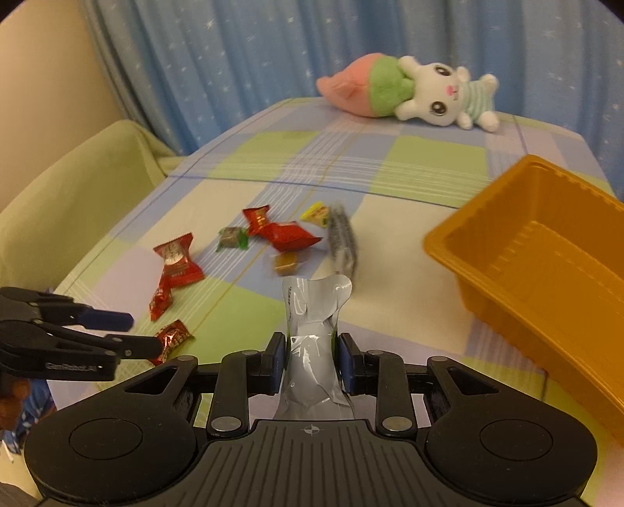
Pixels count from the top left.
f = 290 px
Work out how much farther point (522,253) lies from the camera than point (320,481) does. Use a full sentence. How much farther point (522,253) is than point (320,481) from the camera: 7.4 in.
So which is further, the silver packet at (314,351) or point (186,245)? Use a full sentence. Of the silver packet at (314,351) and point (186,245), the one farther from the camera is point (186,245).
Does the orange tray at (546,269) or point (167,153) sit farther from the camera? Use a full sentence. As for the orange tray at (546,269) and point (167,153), the farther away is point (167,153).
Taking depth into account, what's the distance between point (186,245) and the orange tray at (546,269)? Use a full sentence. Point (186,245) and the orange tray at (546,269) sit about 15.2 in from each other.
